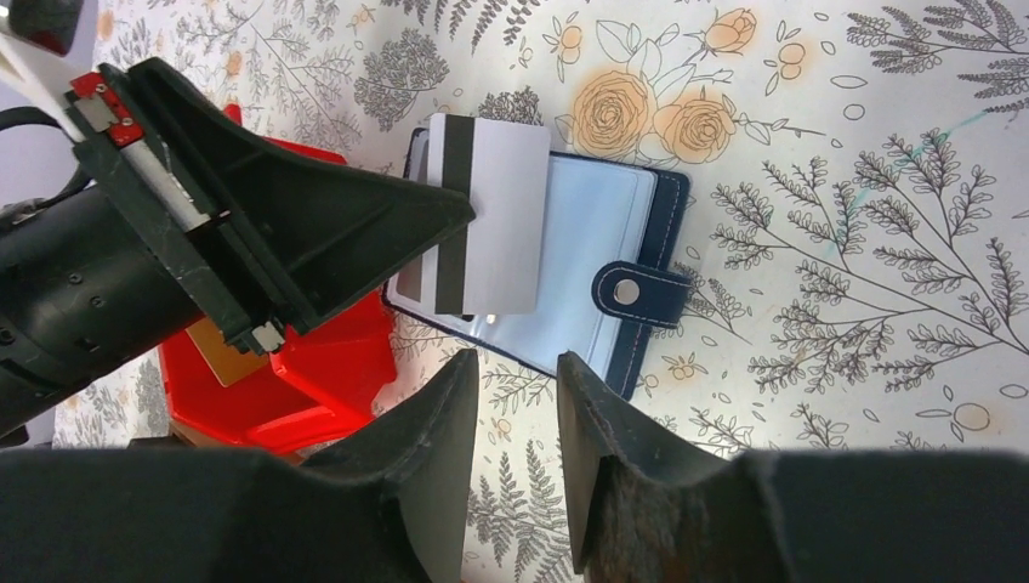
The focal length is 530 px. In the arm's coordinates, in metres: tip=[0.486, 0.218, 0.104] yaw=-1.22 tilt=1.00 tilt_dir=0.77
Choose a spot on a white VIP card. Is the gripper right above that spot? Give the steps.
White VIP card: pixel (487, 163)
Where the gripper would land: (633, 340)
Error right in the image ≈ -0.052 m
Error up in the image ≈ 0.076 m
Image right, in the arm's axes = (cos(yaw), sin(yaw)) = (cos(-1.22), sin(-1.22)) = (0.344, -0.939)
Image up, in the arm's axes = (-sin(yaw), cos(yaw)) = (0.939, 0.344)
Move = error right × image right + error up × image up = -0.052 × (0.344, -0.939) + 0.076 × (0.939, 0.344) = (0.053, 0.075) m
Goal = tip + move = (0.486, 0.218) + (0.053, 0.075) = (0.539, 0.293) m
Length of the move = √(0.053² + 0.075²) = 0.092 m
Lined up (within 0.02 m)? 0.092 ≥ 0.02, so no
